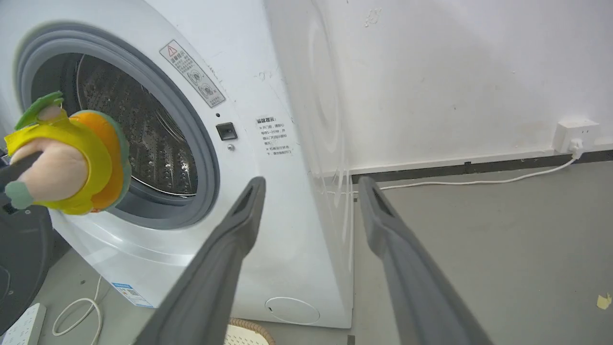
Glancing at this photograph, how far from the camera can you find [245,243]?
0.086 m

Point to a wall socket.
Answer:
(575, 136)

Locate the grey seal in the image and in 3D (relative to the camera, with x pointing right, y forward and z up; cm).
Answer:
(201, 158), at (-14.4, 32.6, 1.5)

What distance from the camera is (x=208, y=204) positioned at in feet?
1.242

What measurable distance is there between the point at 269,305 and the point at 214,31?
0.492 meters

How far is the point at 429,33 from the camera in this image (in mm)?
618

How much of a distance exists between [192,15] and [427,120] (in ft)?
2.370

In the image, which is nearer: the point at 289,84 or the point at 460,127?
the point at 289,84

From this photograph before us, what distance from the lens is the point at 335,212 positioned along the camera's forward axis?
0.420 meters

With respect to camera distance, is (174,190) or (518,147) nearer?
(174,190)

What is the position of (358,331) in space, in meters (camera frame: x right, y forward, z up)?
(0.117, 0.504, -0.353)

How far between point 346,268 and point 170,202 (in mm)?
399

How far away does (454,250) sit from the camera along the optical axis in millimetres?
602

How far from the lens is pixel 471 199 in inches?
28.37

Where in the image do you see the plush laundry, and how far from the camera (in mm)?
(72, 153), 269 mm

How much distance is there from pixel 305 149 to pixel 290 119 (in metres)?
0.040

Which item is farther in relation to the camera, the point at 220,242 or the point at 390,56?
the point at 390,56

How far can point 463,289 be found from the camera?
1.703ft

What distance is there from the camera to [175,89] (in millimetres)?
283

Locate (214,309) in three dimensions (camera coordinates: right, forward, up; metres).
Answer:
(-0.023, 0.059, -0.036)
